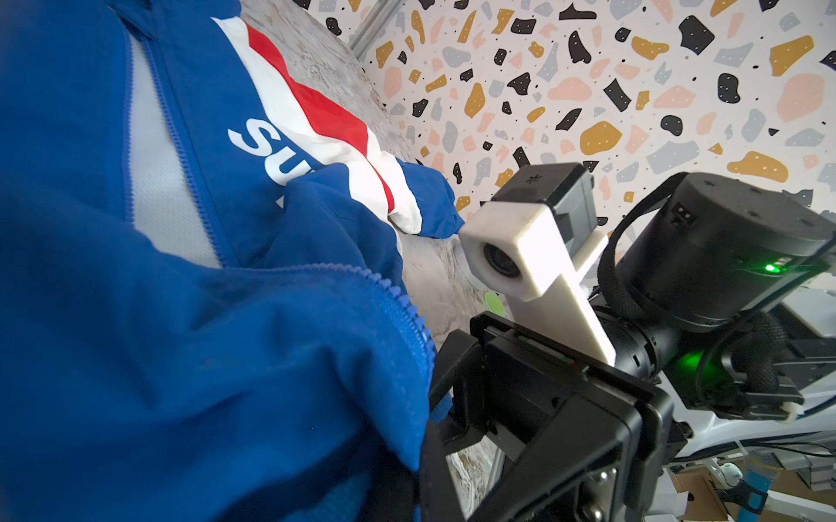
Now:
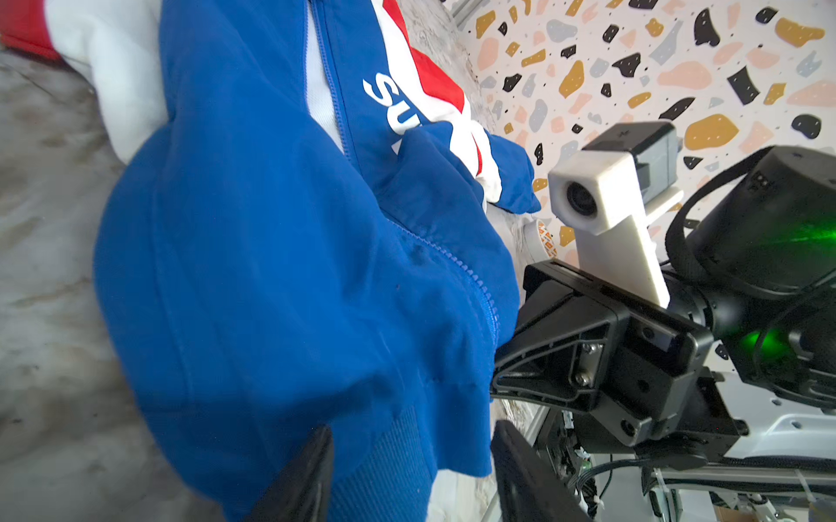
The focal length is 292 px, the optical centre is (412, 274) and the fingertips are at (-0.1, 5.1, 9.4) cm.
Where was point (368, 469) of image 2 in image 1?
out of view
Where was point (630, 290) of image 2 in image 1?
[572, 347]
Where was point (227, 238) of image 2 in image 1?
out of view
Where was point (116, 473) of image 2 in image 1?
out of view
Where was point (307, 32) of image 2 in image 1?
[132, 79]
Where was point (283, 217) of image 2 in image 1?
out of view
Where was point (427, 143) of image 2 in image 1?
[309, 198]
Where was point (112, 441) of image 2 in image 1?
out of view
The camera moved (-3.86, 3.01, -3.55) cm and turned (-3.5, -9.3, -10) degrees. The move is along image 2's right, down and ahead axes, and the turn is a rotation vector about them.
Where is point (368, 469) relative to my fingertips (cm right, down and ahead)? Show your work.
Match in image 1: out of view, so can't triangulate
Estimated depth: about 10.3 cm
Right of the camera: about -1.6 cm
Down from the camera: about 6.4 cm
Offset = (right, down, depth) - fingertips = (-1.6, 6.4, 10.3) - (-0.1, 5.1, 9.4) = (-1.5, 1.3, 0.9) cm
Would the fingertips close on that exact spot? maybe
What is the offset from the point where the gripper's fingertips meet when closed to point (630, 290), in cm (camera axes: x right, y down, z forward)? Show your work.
Match in image 1: (572, 347)
Lens distortion: small
Without the rotation = (572, 347) rotated by (3.5, 9.3, 10) degrees = (621, 368)
Shift in y = 368 - 290 = 78 px
Pixels from centre = 368 - 274 = 94 px
Depth = (focal length * move down - pixels from centre * move ahead) / shift = (292 * 3.01 - 94 * (-3.55)) / 78 = (878.92 - (-333.7)) / 78 = 1212.62 / 78 = 15.5 cm
Right of the camera = (x - centre x) * depth / focal length = (630 - 412) * 15.5 / 292 = 11.6 cm
Down from the camera = (y - centre y) * depth / focal length = (290 - 274) * 15.5 / 292 = 0.8 cm
Offset = (right, down, depth) - fingertips = (11.6, 0.8, 15.5) - (-0.1, 5.1, 9.4) = (11.7, -4.3, 6.1) cm
Would the fingertips close on that exact spot? no
